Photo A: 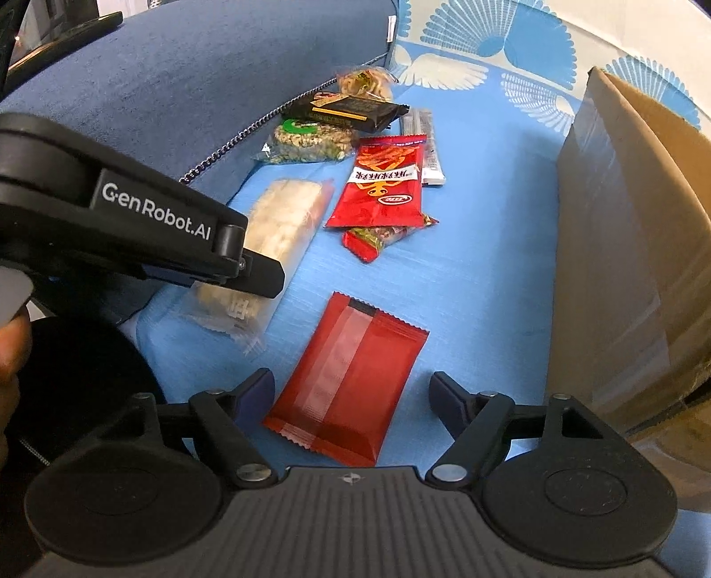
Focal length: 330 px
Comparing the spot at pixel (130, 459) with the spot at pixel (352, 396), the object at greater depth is the spot at pixel (352, 396).
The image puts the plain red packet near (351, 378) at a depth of fifteen centimetres.
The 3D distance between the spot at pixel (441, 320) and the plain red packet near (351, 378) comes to six centimetres.
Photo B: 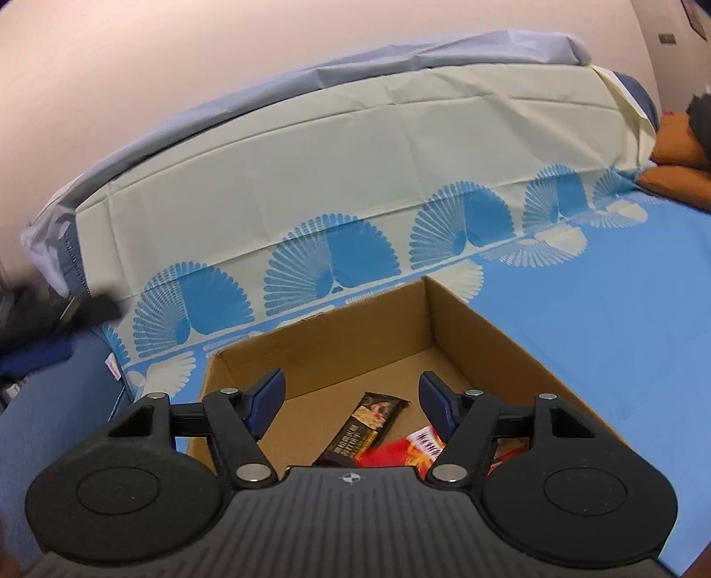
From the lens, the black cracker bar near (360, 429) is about thirty-one centimetres away.
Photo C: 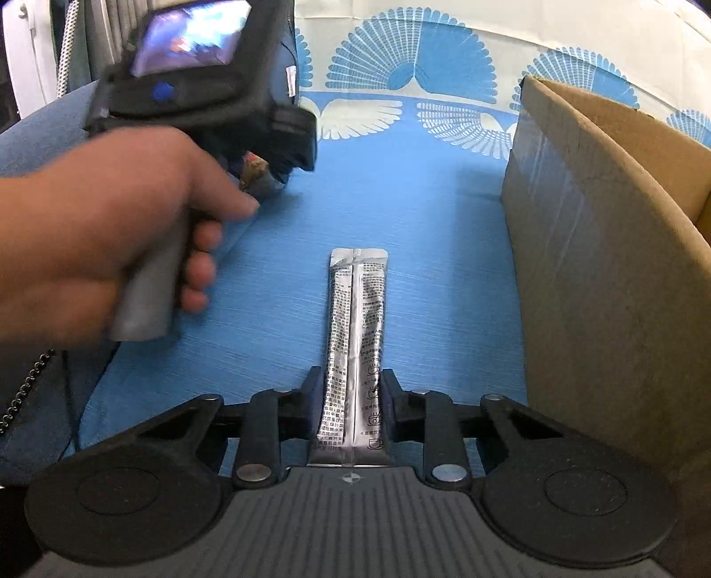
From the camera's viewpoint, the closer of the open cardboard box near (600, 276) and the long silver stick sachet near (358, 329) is the open cardboard box.
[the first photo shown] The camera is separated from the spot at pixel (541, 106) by forty centimetres.
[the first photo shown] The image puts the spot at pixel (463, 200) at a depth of twenty-five centimetres.
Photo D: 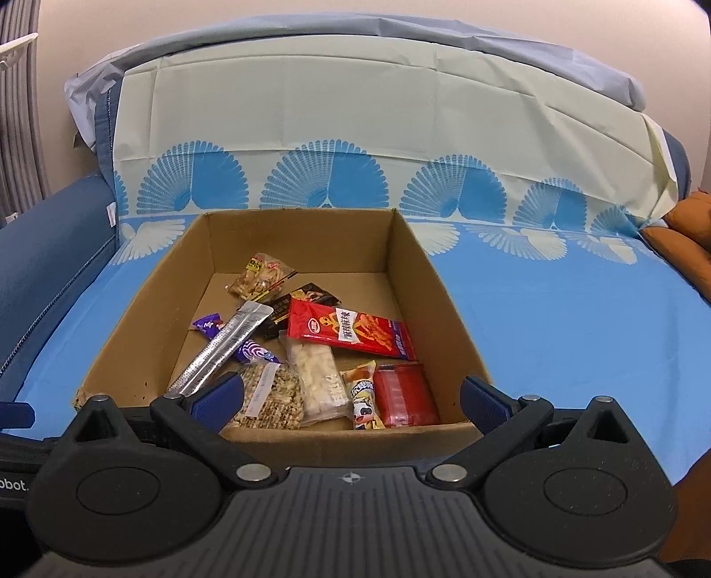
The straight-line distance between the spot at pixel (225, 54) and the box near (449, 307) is sixty-nine centimetres.
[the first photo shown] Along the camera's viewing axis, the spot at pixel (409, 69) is forty-six centimetres out.
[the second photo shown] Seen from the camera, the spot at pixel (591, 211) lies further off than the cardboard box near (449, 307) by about thirty-five centimetres.
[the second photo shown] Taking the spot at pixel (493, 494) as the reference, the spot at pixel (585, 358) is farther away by twenty-nine centimetres.
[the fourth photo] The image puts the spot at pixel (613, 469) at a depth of five centimetres.
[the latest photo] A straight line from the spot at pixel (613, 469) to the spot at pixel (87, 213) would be seventy-six centimetres long.
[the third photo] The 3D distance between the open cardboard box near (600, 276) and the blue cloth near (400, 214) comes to twenty centimetres.
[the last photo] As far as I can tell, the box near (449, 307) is twenty-seven centimetres from the camera.
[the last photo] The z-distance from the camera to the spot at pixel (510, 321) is forty-five centimetres.
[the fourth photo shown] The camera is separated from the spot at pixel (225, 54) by fifty-three centimetres.
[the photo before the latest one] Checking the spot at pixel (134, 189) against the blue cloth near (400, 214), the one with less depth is the spot at pixel (134, 189).
